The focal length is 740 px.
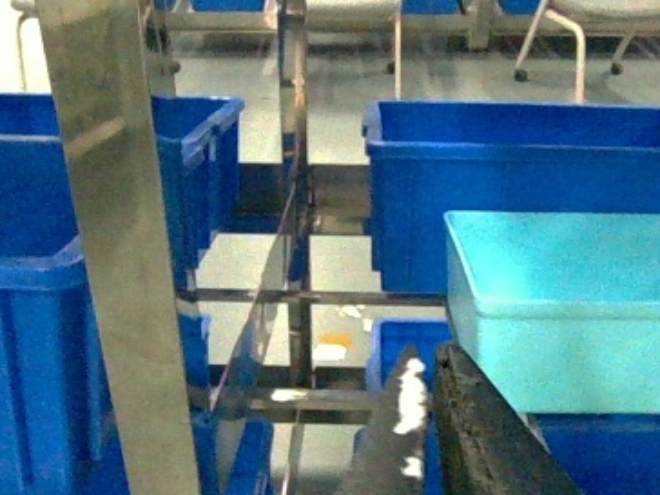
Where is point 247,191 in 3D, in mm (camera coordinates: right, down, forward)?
(-124, -86, 1106)

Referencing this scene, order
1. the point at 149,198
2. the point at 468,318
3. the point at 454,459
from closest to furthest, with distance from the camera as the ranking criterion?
the point at 454,459 → the point at 149,198 → the point at 468,318

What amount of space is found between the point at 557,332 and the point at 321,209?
63.9 cm

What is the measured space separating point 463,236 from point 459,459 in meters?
0.687

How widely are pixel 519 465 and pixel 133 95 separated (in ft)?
0.753

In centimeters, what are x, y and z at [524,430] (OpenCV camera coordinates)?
(2.1, 2.0, 7.9)

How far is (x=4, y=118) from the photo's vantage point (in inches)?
42.30

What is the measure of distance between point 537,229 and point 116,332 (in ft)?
1.730

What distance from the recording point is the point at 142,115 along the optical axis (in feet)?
0.899

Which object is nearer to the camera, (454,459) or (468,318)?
(454,459)

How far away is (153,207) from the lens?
293 millimetres

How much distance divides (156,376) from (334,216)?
82.0 centimetres

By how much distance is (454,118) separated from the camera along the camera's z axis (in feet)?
3.479

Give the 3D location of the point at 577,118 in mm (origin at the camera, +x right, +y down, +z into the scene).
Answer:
(363, -190, 1051)

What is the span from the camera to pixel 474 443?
0.081 m

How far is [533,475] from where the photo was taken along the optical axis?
73 millimetres

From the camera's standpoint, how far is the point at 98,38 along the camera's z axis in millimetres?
260

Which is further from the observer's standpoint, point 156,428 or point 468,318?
point 468,318

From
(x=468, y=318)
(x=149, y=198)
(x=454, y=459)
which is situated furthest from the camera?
(x=468, y=318)

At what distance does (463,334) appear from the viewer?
0.647 metres

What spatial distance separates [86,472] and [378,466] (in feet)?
1.513

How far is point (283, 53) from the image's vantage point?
3.209 feet
